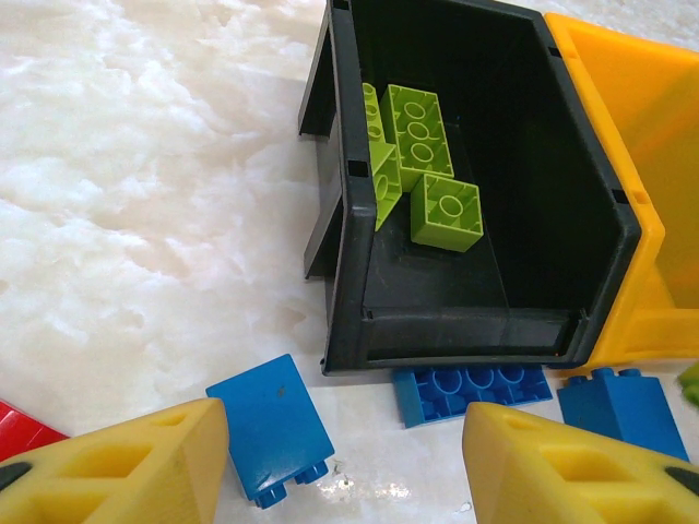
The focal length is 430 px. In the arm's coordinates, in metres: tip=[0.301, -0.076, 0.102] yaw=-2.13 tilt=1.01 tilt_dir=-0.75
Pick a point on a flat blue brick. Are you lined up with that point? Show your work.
Flat blue brick: at (470, 390)
Spot straight below the gripper: (294, 452)
Error right in the image ≈ 0.078 m
Error up in the image ≈ 0.029 m
Image right, in the arm's axes = (cos(yaw), sin(yaw)) = (cos(-2.13), sin(-2.13)) = (-0.531, -0.848)
Image up, in the arm's axes = (-sin(yaw), cos(yaw)) = (0.848, -0.531)
Move = error right × image right + error up × image up = 0.078 × (-0.531, -0.848) + 0.029 × (0.848, -0.531) = (-0.017, -0.082) m
Goal = tip + move = (0.301, -0.076) + (-0.017, -0.082) = (0.284, -0.158) m
Length of the move = √((-0.017)² + (-0.082)²) = 0.084 m
Lined up (within 0.02 m)? 0.084 ≥ 0.02, so no
